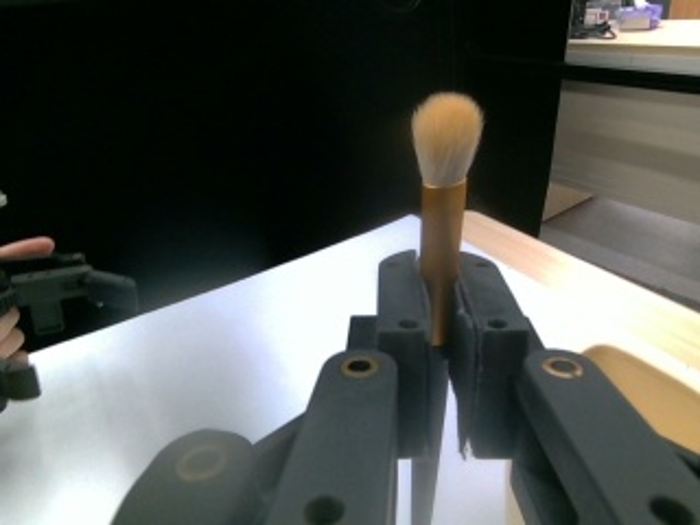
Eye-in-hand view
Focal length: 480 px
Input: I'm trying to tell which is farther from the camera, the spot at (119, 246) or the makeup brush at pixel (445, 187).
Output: The spot at (119, 246) is further.
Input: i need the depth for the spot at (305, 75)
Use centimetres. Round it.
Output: 122 centimeters or so.
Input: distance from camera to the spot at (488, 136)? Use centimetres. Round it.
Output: 124 centimeters from the camera.
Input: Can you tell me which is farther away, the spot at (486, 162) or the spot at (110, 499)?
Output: Probably the spot at (486, 162).
